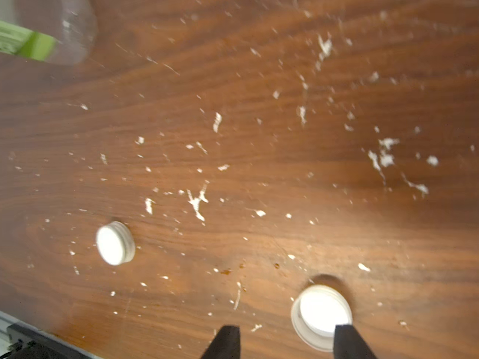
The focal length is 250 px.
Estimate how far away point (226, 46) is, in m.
0.18
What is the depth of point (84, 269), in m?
0.30
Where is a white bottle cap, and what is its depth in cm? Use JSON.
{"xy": [113, 237], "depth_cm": 24.6}
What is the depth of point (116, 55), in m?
0.22
